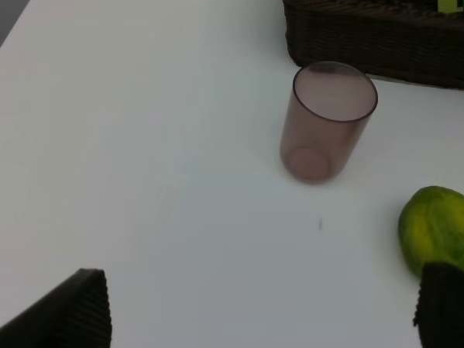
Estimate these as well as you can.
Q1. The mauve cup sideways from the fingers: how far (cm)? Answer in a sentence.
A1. I need to move sideways to line up with the mauve cup, and the move is 7 centimetres right.

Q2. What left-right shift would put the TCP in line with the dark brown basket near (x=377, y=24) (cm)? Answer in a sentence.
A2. Compared with the fingertips, the dark brown basket sits off to the side by 12 centimetres right.

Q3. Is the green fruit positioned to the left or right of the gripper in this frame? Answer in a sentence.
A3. In the photo, the green fruit is found to the right of the gripper.

